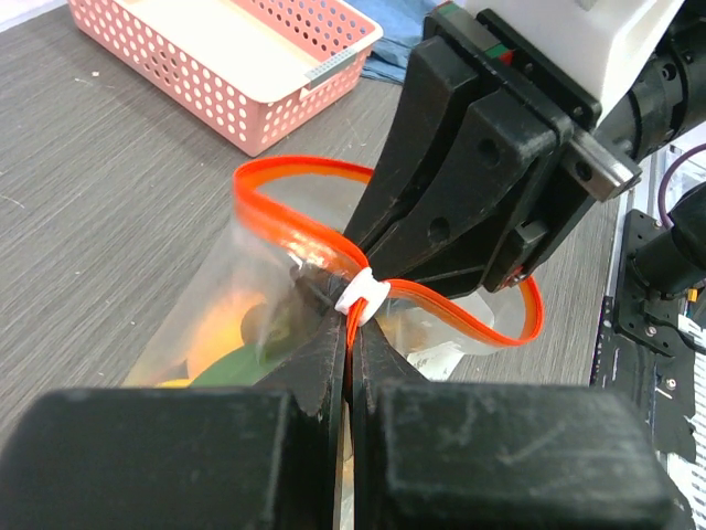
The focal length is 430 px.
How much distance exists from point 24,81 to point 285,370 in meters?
0.507

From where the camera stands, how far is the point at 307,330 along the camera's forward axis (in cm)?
16.2

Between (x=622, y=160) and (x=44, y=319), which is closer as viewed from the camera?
(x=622, y=160)

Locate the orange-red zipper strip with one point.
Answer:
[289,226]

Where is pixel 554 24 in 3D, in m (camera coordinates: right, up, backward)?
(0.052, 0.063, -0.111)

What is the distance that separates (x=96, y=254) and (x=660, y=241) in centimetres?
56.3

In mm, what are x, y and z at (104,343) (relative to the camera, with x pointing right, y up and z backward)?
(-187, -57, -322)

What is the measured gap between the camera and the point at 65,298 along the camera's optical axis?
1.089 feet

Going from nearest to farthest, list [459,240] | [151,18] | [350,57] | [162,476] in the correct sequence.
1. [162,476]
2. [459,240]
3. [350,57]
4. [151,18]

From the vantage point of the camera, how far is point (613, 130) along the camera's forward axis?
14.6 cm

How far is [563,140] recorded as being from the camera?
0.112 metres

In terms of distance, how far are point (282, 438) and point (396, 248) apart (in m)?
0.126

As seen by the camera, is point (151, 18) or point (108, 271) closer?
point (108, 271)

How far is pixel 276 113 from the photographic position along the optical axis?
0.419 m

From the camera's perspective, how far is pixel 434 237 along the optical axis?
146 mm

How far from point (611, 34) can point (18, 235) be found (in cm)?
41.5

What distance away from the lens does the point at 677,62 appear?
0.487 ft

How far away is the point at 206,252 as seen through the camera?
1.256 ft
